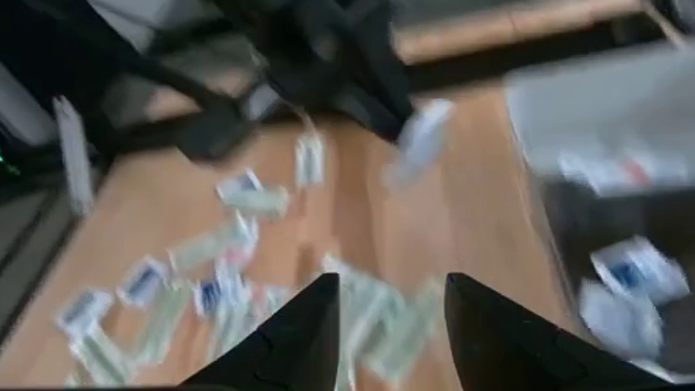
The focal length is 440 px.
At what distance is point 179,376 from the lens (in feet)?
1.220

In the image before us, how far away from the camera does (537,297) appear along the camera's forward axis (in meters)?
0.336

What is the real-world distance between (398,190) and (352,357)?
18.6cm

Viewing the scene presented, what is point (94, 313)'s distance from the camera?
0.452 meters

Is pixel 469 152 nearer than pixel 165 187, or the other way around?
pixel 469 152

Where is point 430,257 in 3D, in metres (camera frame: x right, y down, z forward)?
(0.075, 0.056, 0.391)

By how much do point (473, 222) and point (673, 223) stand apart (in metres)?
0.154

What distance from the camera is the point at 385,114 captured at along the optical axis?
231 mm

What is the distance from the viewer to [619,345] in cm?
28.7

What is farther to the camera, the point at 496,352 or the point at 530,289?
the point at 530,289

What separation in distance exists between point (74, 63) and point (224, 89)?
0.235 metres

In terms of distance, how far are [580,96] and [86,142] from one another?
62.7 centimetres

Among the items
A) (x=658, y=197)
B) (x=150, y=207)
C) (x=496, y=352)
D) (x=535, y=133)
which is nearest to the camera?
(x=496, y=352)

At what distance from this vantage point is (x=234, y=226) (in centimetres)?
49.0

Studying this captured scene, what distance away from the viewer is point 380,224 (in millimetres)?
434

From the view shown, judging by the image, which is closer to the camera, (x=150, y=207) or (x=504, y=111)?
(x=504, y=111)

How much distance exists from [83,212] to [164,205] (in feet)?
0.419

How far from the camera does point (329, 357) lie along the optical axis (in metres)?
0.085

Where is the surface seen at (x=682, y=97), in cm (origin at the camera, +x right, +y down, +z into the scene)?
(31.0, -9.1, 40.2)

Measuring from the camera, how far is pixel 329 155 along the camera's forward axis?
53.9cm

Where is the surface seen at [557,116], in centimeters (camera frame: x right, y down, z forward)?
(20.6, -7.7, 42.9)

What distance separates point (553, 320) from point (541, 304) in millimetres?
16

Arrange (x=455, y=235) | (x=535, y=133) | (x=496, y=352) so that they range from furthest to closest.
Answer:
1. (x=535, y=133)
2. (x=455, y=235)
3. (x=496, y=352)
